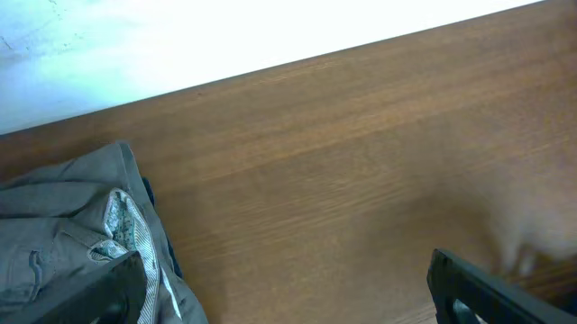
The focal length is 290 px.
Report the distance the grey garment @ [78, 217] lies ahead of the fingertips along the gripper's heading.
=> 17.0 centimetres
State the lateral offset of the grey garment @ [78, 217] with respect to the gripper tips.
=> 21.5 centimetres left
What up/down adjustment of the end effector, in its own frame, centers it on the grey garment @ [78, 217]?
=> 10.8 centimetres down
